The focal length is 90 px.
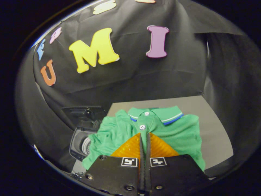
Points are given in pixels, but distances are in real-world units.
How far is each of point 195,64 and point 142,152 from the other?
642 millimetres

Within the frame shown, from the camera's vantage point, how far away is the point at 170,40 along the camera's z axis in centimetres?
39.8

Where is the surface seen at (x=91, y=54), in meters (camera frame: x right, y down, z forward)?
(-0.298, -0.348, 0.509)

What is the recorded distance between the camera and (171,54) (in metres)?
0.46

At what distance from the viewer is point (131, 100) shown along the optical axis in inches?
28.89

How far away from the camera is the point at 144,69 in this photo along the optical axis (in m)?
0.57

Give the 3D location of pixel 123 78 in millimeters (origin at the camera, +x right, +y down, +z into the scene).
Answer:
(-56, -164, 625)

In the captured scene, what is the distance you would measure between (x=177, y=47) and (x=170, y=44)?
0.05 meters

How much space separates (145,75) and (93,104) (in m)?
0.56

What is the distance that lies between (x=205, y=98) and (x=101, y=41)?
891mm

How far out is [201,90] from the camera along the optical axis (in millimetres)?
501

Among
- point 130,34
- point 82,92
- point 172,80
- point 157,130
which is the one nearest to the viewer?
point 157,130

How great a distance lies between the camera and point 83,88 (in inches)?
27.39

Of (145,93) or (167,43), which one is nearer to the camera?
(167,43)

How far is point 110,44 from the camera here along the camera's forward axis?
46.4 cm

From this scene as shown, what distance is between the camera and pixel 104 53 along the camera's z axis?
1.660ft

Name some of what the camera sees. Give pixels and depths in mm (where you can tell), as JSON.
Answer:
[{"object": "washing machine", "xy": [81, 144], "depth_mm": 497}, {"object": "grey desk", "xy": [214, 136], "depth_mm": 117}, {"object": "green polo shirt", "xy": [176, 133]}]

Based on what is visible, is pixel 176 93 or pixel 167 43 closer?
pixel 167 43
